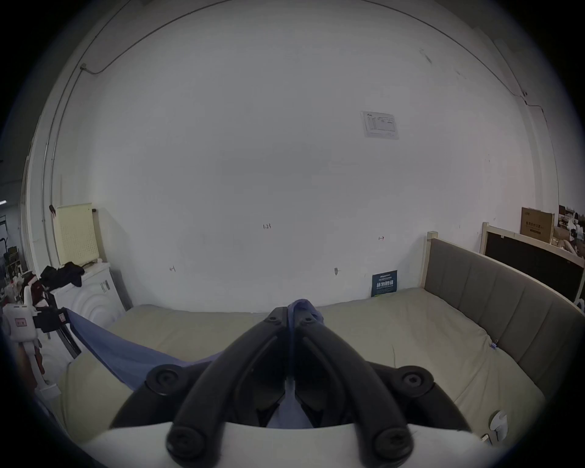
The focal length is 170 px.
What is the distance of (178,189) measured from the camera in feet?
2.62

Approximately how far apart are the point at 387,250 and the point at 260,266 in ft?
2.33

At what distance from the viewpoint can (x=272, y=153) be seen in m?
0.78

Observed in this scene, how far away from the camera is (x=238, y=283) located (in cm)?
89.6

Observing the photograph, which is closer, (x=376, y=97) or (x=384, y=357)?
(x=384, y=357)

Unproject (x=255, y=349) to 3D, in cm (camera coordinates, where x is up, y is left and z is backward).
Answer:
(-5.0, 1.6, -6.3)

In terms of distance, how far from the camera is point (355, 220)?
0.86m

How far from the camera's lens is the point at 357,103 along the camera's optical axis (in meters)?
0.73

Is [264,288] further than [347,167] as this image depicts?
Yes

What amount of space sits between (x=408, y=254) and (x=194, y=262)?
1261mm

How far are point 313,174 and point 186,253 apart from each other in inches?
31.92

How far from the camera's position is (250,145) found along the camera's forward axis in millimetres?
772

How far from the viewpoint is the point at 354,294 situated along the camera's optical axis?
36.61 inches

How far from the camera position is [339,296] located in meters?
0.93

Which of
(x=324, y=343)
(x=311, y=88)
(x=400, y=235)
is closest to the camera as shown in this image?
(x=324, y=343)

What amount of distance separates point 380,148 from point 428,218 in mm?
527

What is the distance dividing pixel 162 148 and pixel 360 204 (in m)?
1.17

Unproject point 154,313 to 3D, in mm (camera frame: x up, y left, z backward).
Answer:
(-505, 884, -801)

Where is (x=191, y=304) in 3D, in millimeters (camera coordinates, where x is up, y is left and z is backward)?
(-446, 644, -919)

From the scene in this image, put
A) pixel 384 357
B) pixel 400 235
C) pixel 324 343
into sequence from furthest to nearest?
1. pixel 400 235
2. pixel 384 357
3. pixel 324 343

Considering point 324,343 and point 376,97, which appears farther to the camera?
point 376,97

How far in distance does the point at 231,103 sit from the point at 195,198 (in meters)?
0.56

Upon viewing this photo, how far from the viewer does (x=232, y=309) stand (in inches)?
36.40
